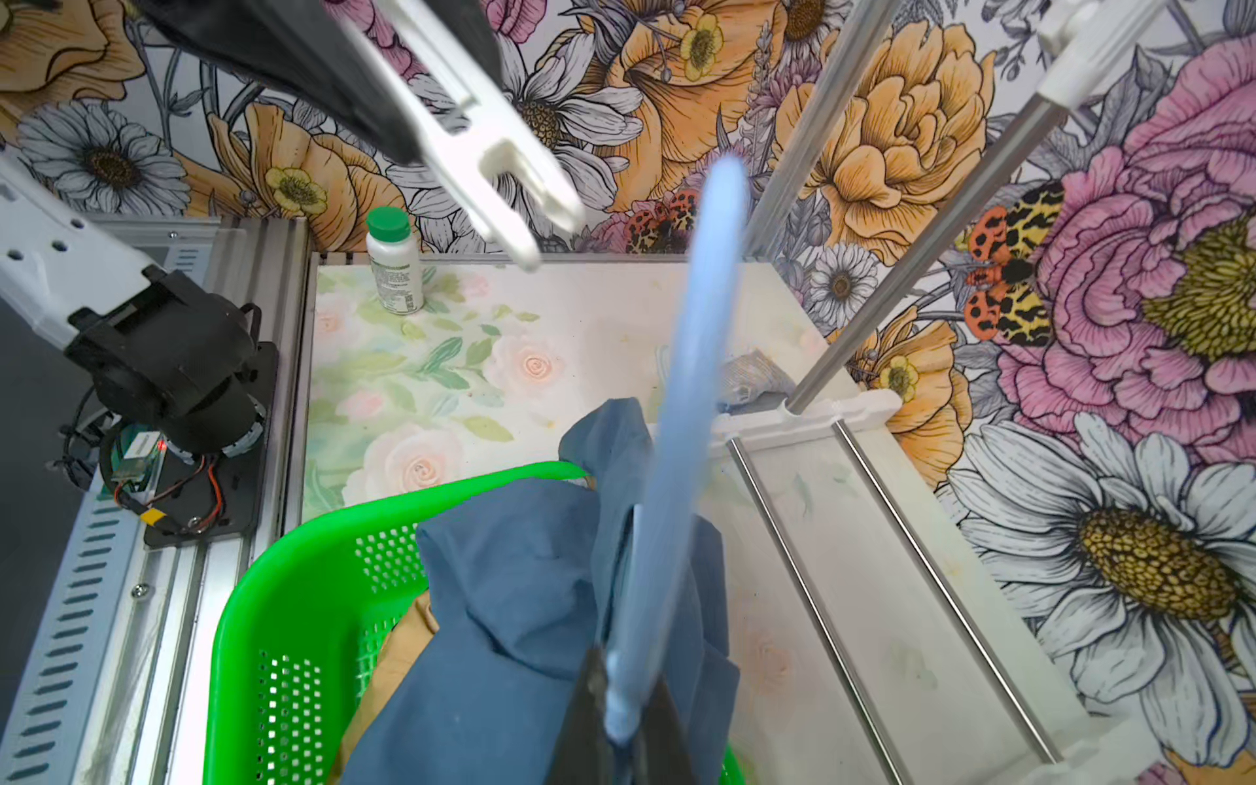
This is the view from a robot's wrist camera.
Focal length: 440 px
the white bottle seen at [394, 273] - width (m):
0.050
the white bottle seen at [394, 273] distance to camera (m):
0.474
